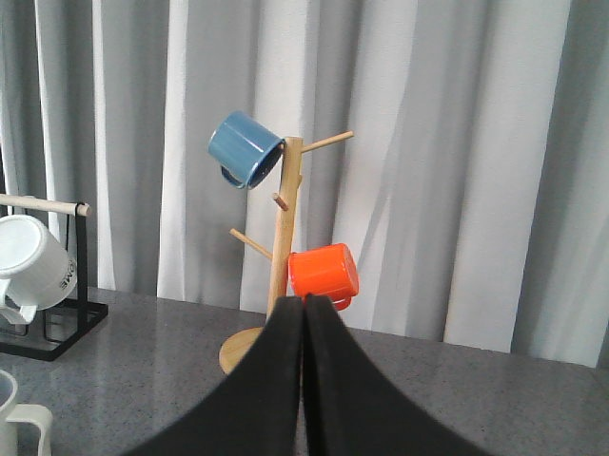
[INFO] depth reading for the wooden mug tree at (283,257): 22.4 in
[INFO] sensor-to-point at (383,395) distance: 2.8 in
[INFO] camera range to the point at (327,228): 27.9 in
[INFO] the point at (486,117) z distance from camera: 24.4 in
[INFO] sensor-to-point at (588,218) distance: 24.6 in
